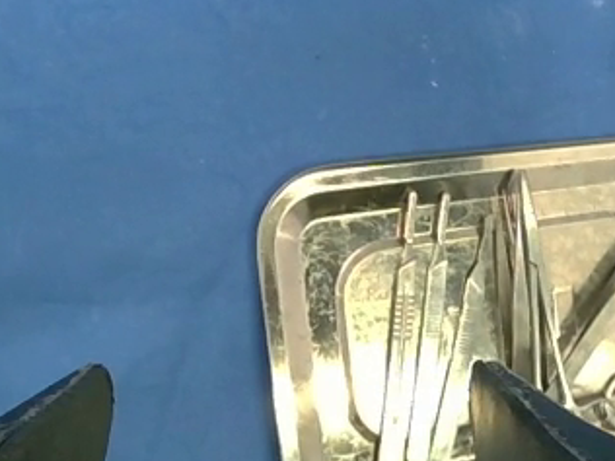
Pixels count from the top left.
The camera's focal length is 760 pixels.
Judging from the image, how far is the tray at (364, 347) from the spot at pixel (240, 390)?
Approx. 5.8 cm
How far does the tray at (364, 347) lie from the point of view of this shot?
Approx. 33.7 cm
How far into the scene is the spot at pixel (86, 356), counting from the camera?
Approx. 30.4 cm
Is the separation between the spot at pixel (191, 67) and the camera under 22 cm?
No
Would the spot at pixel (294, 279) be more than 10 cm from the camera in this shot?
Yes
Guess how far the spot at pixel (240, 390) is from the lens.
Approx. 32.3 cm
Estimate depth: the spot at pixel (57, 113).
Approx. 30.1 cm
